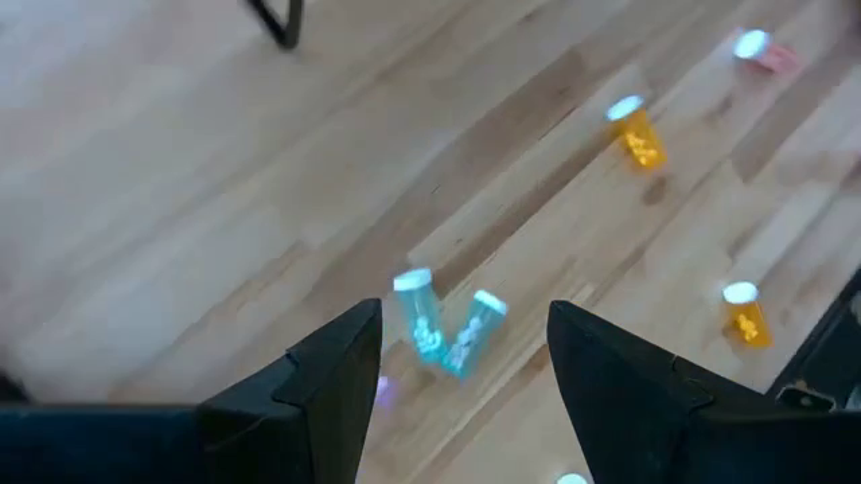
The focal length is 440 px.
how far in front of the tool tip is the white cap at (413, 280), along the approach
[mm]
201 mm
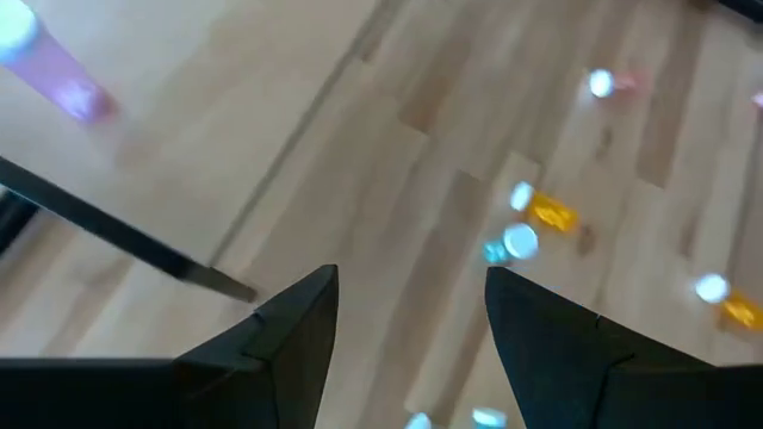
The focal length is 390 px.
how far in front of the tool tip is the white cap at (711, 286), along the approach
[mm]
251 mm
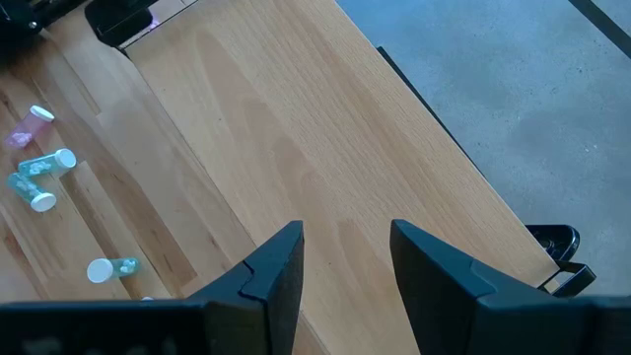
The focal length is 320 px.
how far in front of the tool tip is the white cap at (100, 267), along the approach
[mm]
208 mm
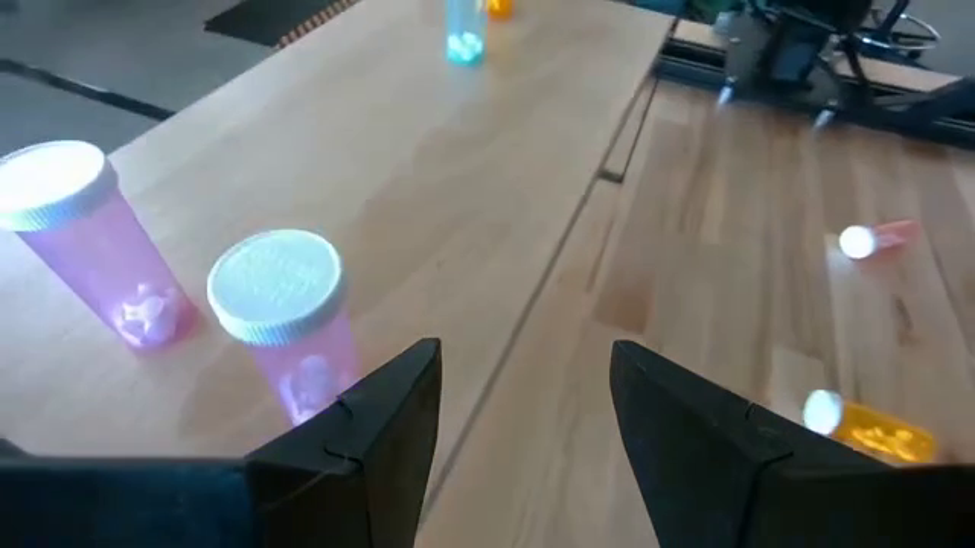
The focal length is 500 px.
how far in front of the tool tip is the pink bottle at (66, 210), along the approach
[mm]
14 mm
